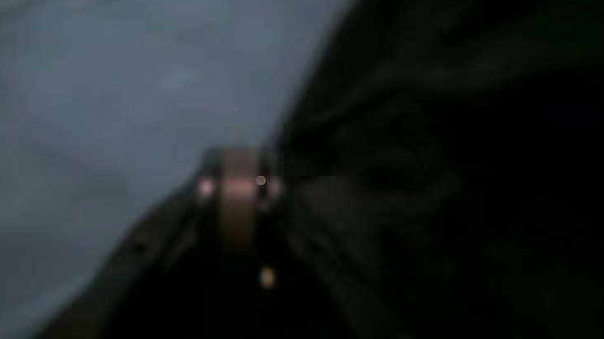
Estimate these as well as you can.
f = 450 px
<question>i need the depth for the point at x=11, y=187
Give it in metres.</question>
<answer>Looks like 0.190 metres.</answer>
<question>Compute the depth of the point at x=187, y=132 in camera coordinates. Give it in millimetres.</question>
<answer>Its depth is about 194 millimetres.</answer>
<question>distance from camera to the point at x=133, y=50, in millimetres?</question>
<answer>It's 202 millimetres away.</answer>
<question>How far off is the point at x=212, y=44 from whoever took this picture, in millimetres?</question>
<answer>Around 202 millimetres.</answer>
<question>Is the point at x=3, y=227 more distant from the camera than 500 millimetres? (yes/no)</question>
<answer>No.</answer>
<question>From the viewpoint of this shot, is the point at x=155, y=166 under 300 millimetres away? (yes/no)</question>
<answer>Yes.</answer>
